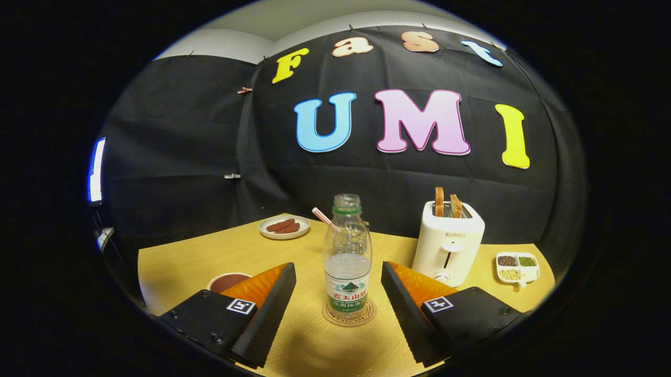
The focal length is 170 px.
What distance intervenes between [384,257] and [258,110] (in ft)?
3.783

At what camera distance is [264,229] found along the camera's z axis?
0.594 meters

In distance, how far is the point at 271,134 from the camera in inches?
33.85

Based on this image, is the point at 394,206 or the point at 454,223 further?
the point at 394,206

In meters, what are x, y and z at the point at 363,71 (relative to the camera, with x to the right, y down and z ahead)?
(0.103, -0.629, 0.561)

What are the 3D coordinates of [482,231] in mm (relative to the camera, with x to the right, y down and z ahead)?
(233, 68, 203)

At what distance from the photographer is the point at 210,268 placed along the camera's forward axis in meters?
0.309

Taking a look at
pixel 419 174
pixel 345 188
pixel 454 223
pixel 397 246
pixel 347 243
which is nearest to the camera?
pixel 347 243

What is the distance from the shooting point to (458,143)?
462 mm

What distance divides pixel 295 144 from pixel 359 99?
0.388m

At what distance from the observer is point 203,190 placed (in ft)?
2.629

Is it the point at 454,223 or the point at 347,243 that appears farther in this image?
the point at 454,223

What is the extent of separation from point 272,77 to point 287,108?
41.7 centimetres

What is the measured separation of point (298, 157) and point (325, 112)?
275 millimetres

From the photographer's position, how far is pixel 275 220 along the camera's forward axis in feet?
2.213

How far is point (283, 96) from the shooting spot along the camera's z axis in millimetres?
787

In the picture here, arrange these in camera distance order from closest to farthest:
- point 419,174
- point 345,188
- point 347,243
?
point 347,243 < point 419,174 < point 345,188

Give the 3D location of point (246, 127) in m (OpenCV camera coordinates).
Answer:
(-0.630, -0.520, 0.941)

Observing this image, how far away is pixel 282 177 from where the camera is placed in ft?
2.789

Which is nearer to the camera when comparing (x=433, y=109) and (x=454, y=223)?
(x=454, y=223)

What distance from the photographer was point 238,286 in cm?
8.5

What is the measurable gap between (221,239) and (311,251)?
1.152 feet

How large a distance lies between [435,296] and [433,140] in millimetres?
581
